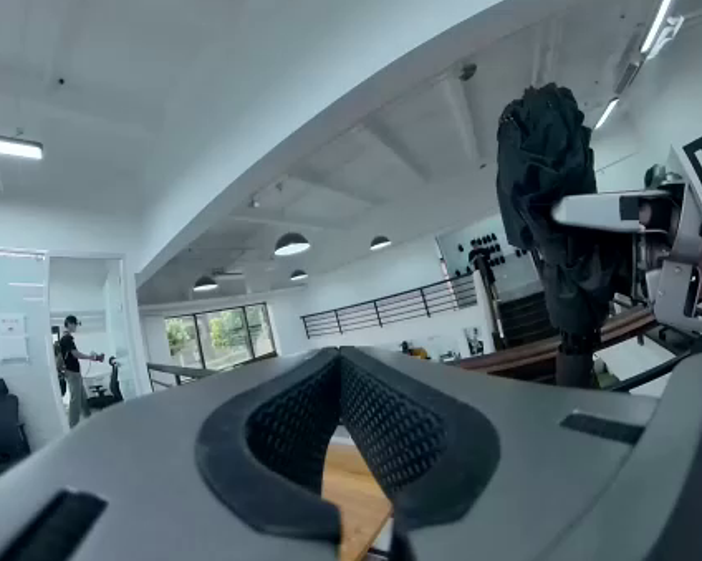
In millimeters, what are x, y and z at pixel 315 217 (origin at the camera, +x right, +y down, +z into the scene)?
(-914, -1611, 6220)

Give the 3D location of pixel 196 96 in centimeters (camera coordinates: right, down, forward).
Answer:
(-152.7, -175.9, 175.0)

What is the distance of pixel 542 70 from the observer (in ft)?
7.631

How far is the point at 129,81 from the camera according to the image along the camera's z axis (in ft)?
4.346

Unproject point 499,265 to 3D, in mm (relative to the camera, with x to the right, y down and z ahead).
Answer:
(4454, -315, 7027)

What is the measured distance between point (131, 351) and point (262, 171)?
2.783 metres

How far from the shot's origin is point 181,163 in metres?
1.926

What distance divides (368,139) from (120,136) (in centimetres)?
365.0

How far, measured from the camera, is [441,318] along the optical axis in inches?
281.35

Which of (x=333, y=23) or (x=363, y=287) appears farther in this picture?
(x=363, y=287)

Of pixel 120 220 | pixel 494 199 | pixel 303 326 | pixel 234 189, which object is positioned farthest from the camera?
pixel 303 326

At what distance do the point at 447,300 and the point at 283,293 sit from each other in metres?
5.384

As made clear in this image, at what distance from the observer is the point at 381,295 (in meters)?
7.843

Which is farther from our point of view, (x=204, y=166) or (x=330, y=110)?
(x=204, y=166)

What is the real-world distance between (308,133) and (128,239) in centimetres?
300.9

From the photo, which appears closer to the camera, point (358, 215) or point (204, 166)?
point (204, 166)

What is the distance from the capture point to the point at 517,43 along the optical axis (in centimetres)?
194.5

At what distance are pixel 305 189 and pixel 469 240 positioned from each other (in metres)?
5.314

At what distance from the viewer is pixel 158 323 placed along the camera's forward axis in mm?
5157

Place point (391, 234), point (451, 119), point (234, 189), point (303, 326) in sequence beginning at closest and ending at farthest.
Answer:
point (234, 189) → point (451, 119) → point (391, 234) → point (303, 326)

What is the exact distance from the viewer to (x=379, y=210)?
23.308ft

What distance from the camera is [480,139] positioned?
4601 mm

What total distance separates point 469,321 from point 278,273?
229.46 inches
